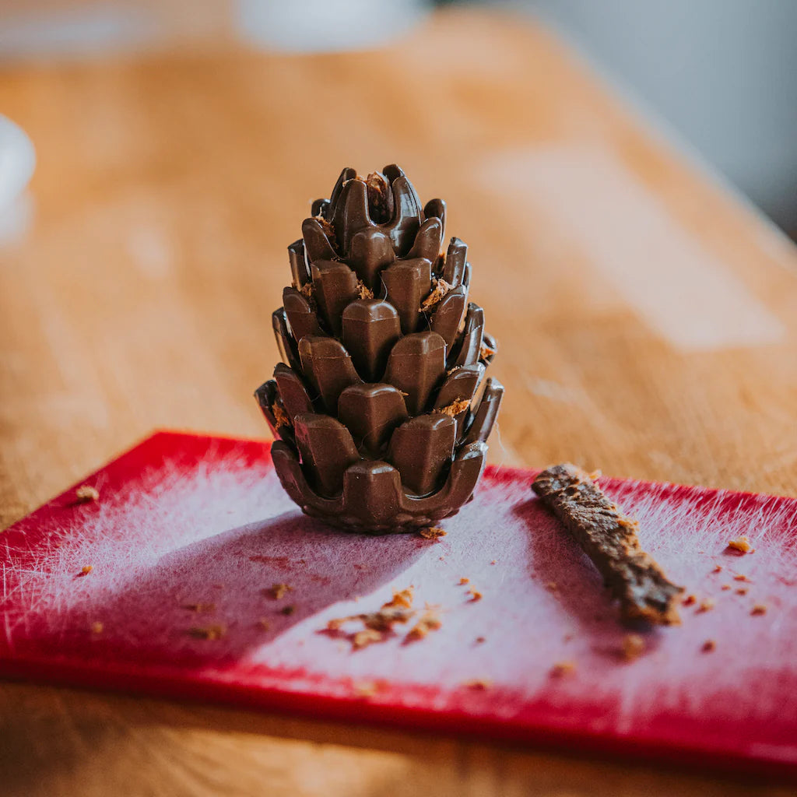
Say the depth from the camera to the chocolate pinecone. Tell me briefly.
Looks like 43.9 cm.
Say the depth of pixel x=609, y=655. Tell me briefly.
Looks like 40.2 cm.
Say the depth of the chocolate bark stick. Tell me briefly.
Looks like 43.9 cm.
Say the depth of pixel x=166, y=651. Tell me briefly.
Looks like 41.0 cm.
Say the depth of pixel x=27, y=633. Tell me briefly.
Looks like 42.0 cm.
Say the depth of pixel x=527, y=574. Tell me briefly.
Looks like 43.9 cm.
